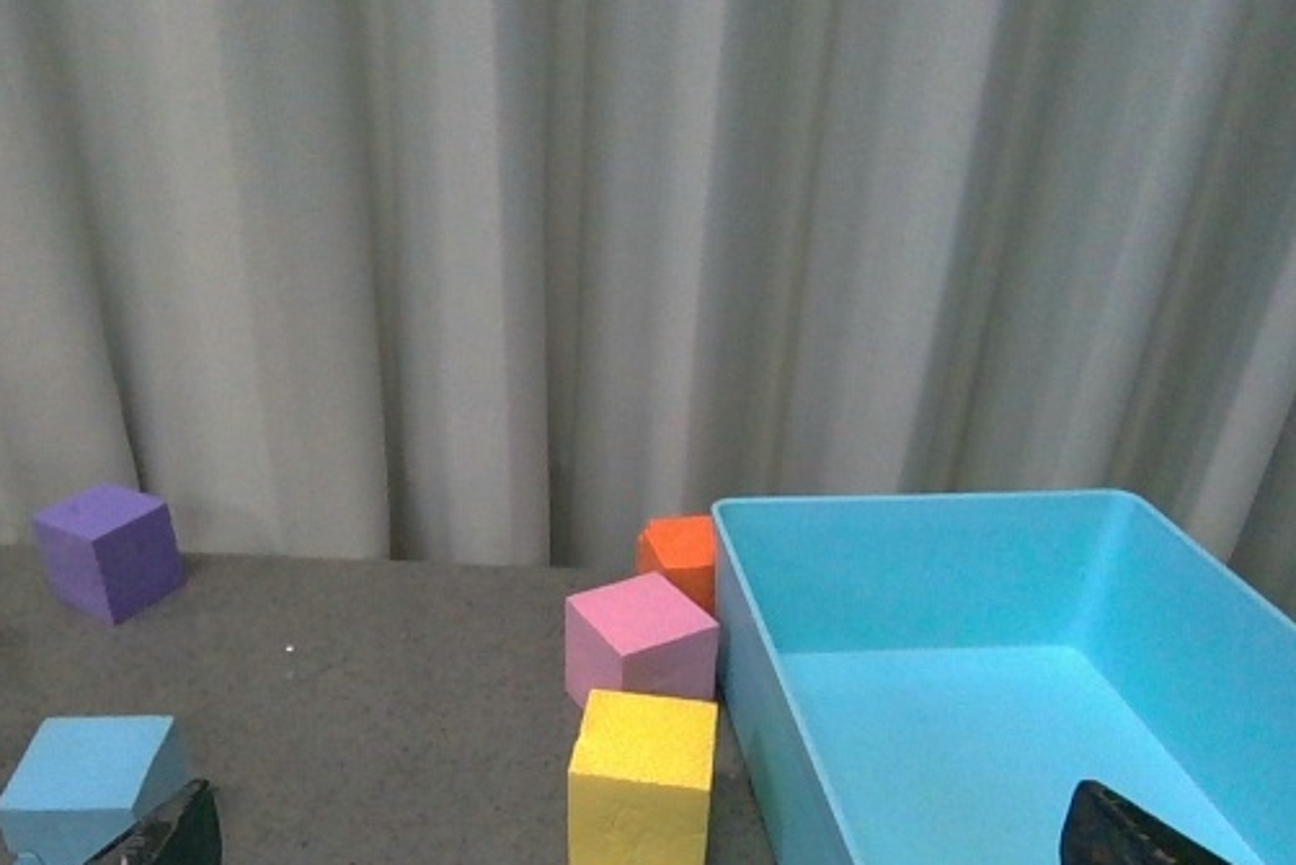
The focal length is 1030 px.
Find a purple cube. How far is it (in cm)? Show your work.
Pixel: (107, 538)
Edge pixels: (50, 573), (175, 532)
Size in the image = sqrt((175 - 50)^2 + (573 - 532)^2) = 132 px
True size ≈ 8.3 cm
Distance = focal length * true size / size in the image = 1030 * 8.3 / 132 = 64.8 cm
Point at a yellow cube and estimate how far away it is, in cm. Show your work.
Pixel: (641, 770)
Edge pixels: (570, 784), (709, 797)
Size in the image = sqrt((709 - 570)^2 + (797 - 784)^2) = 140 px
True size ≈ 5.8 cm
Distance = focal length * true size / size in the image = 1030 * 5.8 / 140 = 42.7 cm
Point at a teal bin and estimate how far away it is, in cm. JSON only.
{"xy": [938, 662], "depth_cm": 60.3}
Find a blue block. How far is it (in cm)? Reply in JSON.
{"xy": [96, 773], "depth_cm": 43.1}
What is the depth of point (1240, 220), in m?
0.617
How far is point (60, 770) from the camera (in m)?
0.431
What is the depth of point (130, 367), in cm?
68.6
